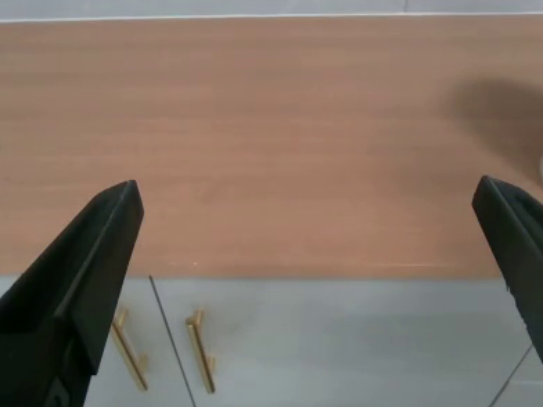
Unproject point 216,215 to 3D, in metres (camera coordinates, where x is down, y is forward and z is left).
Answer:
(0.011, 0.444, 0.053)

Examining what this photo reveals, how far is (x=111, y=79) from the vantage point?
2.154 feet

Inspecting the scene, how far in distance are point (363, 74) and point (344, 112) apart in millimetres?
113

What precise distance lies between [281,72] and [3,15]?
22.15 inches

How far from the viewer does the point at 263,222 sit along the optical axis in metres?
0.434

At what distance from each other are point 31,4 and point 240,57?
1.407ft

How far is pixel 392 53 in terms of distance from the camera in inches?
28.01

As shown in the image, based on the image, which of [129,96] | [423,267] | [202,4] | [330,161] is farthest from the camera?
[202,4]

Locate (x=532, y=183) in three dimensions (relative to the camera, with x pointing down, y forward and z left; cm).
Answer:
(-2.1, 46.7, -27.5)

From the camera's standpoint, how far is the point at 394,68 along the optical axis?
670 millimetres

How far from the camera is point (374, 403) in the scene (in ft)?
2.074

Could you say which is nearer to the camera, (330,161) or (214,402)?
(330,161)

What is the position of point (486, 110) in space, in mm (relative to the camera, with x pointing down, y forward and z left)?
(-122, 580, -280)

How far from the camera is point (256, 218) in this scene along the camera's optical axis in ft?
1.442

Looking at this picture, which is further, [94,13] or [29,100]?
[94,13]

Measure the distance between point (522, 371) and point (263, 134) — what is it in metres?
0.441

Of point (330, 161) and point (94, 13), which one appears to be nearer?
point (330, 161)

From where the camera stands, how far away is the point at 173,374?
0.556 m

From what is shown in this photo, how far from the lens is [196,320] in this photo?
446mm

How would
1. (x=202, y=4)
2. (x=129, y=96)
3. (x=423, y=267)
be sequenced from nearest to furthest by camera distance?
(x=423, y=267) < (x=129, y=96) < (x=202, y=4)

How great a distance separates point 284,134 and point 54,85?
355 mm

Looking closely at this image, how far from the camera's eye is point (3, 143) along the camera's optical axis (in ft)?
1.784

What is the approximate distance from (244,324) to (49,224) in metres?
0.216
